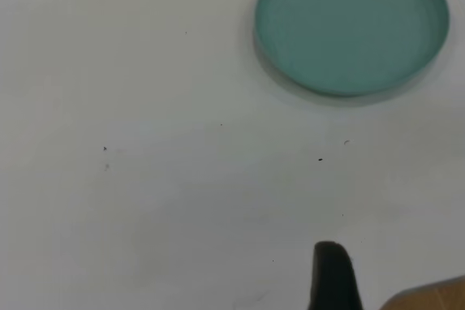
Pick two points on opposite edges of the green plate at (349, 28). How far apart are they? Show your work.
Real size ~ 19.5 cm
Edges: (255, 29), (448, 29)
Apparent size = 448 - 255 = 193 px
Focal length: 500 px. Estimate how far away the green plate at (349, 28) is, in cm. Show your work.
Distance = focal length * real size / apparent size = 500 * 19.5 / 193 = 50.5 cm
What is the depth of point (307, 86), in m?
0.494
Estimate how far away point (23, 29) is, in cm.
56.8
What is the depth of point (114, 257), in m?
0.440
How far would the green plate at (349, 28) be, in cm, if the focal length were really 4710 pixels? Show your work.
Distance = focal length * real size / apparent size = 4710 * 19.5 / 193 = 475.9 cm
